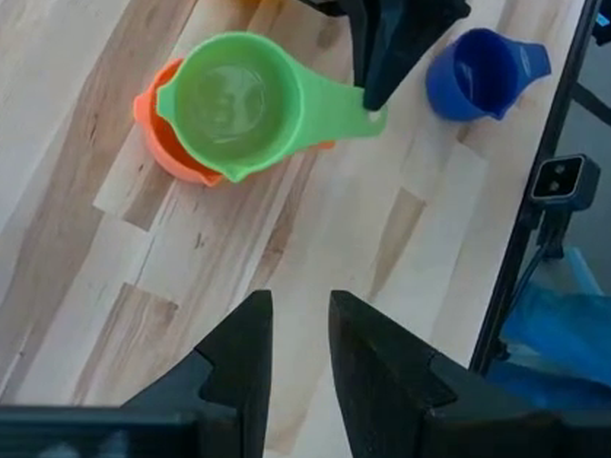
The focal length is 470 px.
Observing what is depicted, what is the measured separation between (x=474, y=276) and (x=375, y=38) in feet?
0.851

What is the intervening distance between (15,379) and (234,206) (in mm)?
197

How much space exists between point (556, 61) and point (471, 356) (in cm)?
32.6

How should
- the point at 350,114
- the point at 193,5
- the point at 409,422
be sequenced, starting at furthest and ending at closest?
1. the point at 193,5
2. the point at 350,114
3. the point at 409,422

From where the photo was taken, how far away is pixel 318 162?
15.93 inches

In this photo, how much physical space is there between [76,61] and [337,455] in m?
0.372

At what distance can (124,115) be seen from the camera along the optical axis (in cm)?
34.1

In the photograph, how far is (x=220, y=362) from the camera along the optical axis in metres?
0.069

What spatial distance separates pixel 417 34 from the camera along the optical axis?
29.2 centimetres

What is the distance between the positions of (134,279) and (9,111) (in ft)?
0.478

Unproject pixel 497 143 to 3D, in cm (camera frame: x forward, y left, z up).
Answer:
(48.7, -18.9, 8.5)

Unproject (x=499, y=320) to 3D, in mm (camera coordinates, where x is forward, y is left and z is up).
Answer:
(473, -186, -88)

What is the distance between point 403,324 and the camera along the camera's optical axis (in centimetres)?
42.9

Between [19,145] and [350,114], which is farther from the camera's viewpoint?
[19,145]

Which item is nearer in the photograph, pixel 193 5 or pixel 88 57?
pixel 88 57

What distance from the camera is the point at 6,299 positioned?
11.86 inches

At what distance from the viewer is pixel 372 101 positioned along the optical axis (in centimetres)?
30.0

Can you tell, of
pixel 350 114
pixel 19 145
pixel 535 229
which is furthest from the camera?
pixel 535 229

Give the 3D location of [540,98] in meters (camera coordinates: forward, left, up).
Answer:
(0.515, -0.243, 0.136)

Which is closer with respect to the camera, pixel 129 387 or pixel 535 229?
pixel 129 387

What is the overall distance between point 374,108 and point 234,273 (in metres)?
0.163

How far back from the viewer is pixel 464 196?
46.6 cm

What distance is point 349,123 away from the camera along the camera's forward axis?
0.293m
